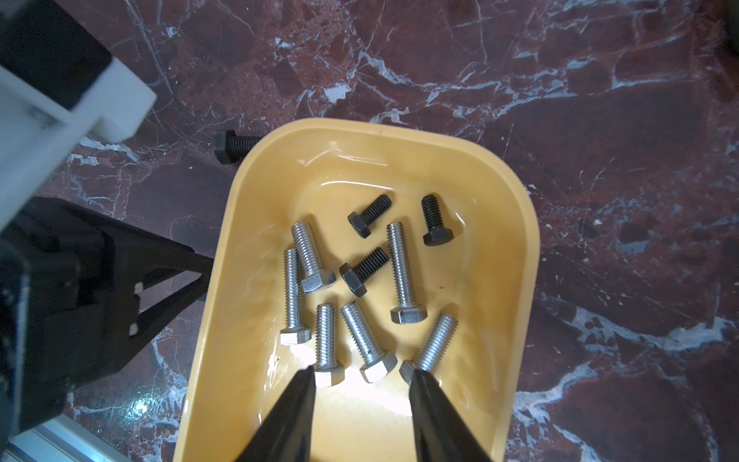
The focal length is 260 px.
1. How much further along its pointing direction must the tool tip go to reach the level of the yellow storage box at pixel <526, 239>?
[A] 1.8 inches
[B] 3.6 inches
A
2. Gripper-frame vertical error to the yellow storage box at pixel <526, 239>?
[A] 1.2 inches down
[B] 1.2 inches up
B
3. How far are the tips of the gripper jaws from the silver bolts at pixel <401, 272>?
[A] 3.7 inches
[B] 1.8 inches
A
4. In the left-right direction, how far is the yellow storage box at pixel <526, 239> from the fingers?
[A] 3.0 inches to the right
[B] 3.0 inches to the left
A
